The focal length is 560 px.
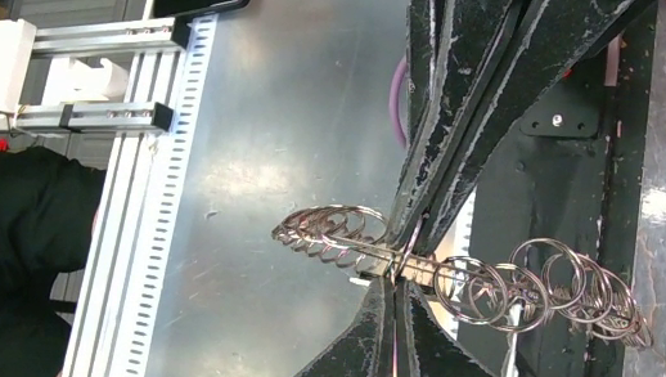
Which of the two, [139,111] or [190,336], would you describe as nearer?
[190,336]

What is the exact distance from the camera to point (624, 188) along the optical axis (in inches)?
18.05

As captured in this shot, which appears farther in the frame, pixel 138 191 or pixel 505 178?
pixel 138 191

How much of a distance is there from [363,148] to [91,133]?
1.311ft

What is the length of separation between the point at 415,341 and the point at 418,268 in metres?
0.055

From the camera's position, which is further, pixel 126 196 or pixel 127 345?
pixel 126 196

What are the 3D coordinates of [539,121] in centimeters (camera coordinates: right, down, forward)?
(18.9, -6.1, 49.1)

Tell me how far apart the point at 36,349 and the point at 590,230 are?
769 mm

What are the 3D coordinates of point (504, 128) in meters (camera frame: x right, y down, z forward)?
(0.040, -0.014, 0.127)

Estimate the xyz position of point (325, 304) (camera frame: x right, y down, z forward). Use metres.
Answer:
(-0.006, 0.117, 0.556)

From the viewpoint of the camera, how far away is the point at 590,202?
45.8 cm

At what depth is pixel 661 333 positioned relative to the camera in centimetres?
41.0

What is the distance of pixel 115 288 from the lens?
27.17 inches

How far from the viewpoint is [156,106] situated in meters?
0.691

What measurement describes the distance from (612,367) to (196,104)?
539mm

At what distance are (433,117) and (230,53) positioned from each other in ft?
1.958

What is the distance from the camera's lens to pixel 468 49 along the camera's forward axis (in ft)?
0.395

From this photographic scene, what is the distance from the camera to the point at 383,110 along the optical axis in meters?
0.578

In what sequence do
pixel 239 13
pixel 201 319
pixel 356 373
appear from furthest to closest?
1. pixel 239 13
2. pixel 201 319
3. pixel 356 373

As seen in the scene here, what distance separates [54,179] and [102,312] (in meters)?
0.265

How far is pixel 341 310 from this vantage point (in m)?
0.547

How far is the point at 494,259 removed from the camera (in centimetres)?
48.5

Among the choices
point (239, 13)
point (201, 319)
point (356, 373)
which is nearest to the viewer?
point (356, 373)
